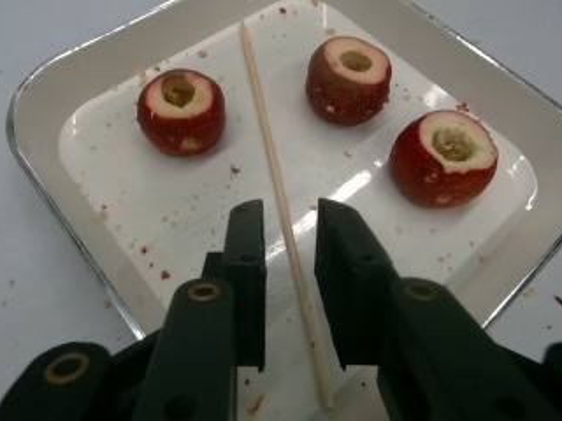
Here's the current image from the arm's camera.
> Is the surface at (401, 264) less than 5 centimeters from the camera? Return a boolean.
False
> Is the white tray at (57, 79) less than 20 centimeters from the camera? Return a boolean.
True
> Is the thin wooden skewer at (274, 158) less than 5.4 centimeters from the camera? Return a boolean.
False
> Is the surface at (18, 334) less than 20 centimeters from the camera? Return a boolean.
True
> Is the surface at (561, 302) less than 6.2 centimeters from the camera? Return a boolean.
False
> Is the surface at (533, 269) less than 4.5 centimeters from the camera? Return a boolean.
False
